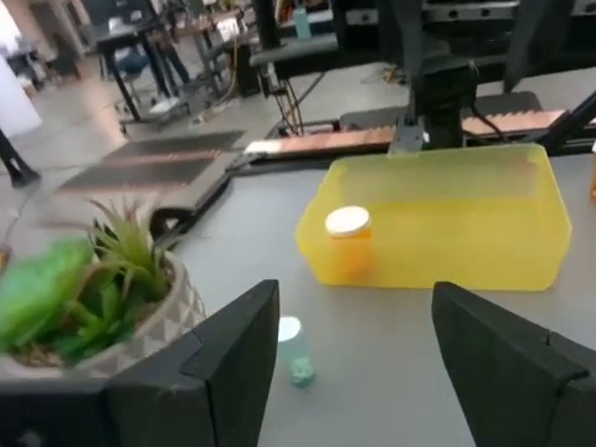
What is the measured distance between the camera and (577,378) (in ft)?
0.183

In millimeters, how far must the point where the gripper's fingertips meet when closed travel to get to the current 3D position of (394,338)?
269

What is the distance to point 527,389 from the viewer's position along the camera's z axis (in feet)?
0.209

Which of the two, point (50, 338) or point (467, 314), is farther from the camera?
point (50, 338)

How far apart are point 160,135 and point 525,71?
403.5 cm

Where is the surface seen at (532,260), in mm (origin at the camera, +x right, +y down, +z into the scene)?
(201, 31, 332)

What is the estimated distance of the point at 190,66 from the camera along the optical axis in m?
4.378

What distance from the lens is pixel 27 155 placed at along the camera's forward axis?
443.1 cm

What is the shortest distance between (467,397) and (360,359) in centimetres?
27.3

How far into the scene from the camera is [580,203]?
44.0 cm

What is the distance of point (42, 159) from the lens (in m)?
4.198

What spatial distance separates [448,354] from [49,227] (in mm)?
3240

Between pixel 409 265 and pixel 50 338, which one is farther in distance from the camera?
pixel 409 265

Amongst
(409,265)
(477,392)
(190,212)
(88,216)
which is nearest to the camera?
(477,392)

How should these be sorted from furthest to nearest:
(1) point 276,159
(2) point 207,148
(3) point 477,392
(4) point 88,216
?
(2) point 207,148
(4) point 88,216
(1) point 276,159
(3) point 477,392

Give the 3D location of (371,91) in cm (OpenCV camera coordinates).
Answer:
(62.4, -111.3, 335.8)

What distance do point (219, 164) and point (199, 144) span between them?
0.578 metres

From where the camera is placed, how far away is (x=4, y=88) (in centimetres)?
462.5

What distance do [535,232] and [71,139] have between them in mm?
5056

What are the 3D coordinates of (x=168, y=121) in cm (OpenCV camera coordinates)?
(-134.4, -106.5, 426.6)

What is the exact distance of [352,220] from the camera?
0.406m

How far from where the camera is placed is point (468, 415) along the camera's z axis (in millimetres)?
85

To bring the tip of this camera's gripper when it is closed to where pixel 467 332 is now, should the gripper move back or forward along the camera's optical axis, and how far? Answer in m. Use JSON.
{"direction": "back", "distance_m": 0.025}

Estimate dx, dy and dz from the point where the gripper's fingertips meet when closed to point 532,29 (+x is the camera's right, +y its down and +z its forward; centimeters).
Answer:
(11.4, -12.9, 10.7)

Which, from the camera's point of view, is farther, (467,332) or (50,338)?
(50,338)

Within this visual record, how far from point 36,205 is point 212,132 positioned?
1.507 meters

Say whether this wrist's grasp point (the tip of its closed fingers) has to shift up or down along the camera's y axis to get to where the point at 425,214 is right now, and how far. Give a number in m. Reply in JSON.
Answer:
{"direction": "up", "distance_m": 0.032}
